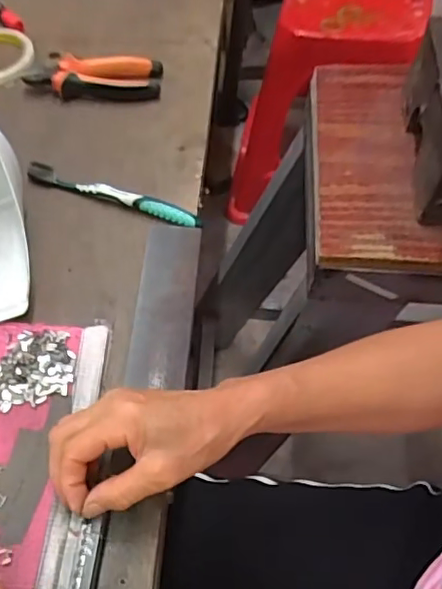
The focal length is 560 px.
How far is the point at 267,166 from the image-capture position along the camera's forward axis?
1432mm

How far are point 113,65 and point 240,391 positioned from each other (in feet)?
1.472

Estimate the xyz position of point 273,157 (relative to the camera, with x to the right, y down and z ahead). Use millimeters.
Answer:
(101, -291, 1415)

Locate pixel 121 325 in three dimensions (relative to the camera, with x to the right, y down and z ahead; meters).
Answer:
(-0.086, 0.028, 0.474)

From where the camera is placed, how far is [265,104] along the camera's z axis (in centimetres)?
130.4

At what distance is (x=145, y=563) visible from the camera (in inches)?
14.01

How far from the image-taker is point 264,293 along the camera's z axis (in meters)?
1.111

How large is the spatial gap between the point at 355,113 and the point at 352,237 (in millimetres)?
184

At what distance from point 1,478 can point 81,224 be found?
26.3cm

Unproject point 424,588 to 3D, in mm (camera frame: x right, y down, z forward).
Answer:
(156, 230, 435)

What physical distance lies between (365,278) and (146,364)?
26.2cm

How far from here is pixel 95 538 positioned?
338 millimetres

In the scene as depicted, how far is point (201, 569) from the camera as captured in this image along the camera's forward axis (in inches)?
21.32

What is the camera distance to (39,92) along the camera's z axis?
0.655 meters

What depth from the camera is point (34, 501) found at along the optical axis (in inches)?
14.35

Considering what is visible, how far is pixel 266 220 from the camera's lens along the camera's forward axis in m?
0.919
